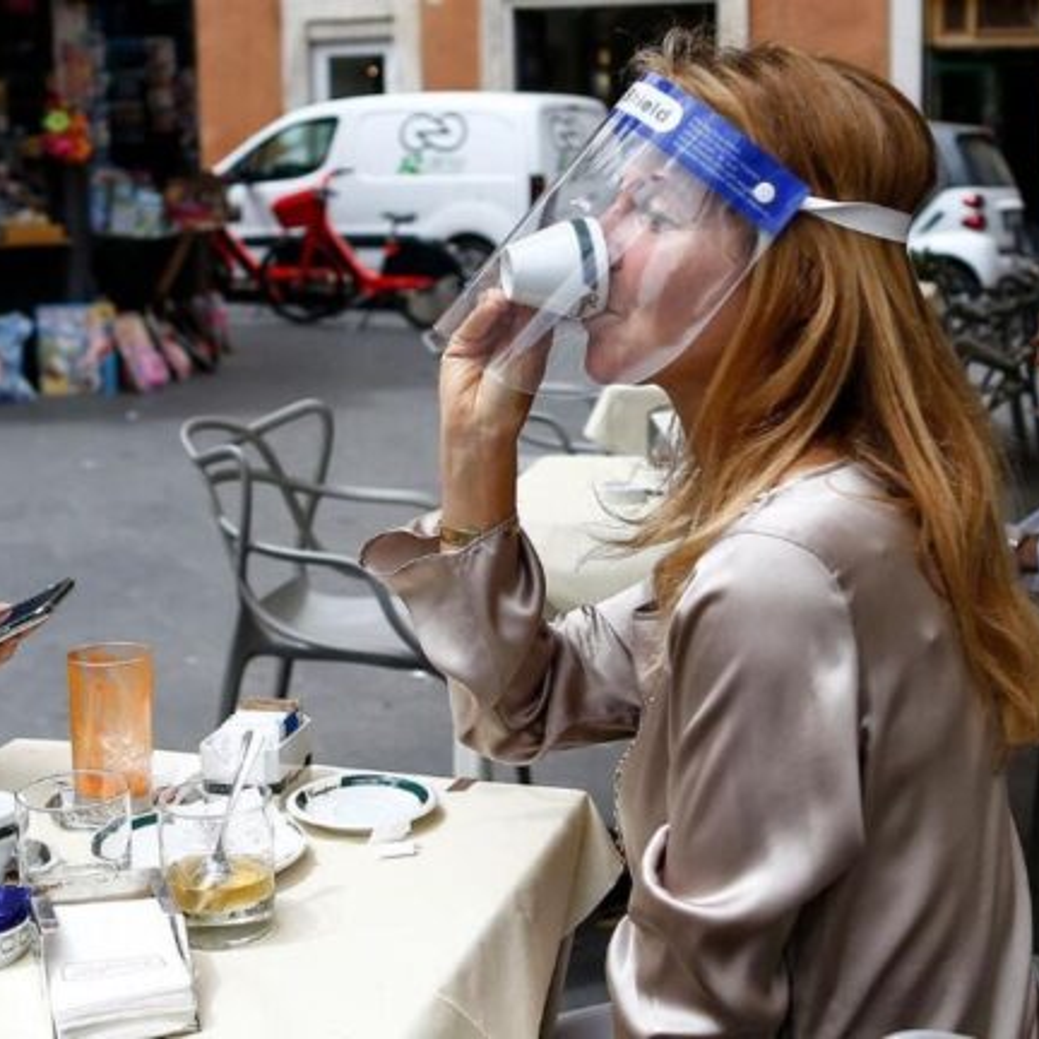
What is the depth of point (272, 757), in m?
2.32
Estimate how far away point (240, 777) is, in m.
1.90
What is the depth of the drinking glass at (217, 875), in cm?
189.7
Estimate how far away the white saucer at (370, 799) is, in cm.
222.5
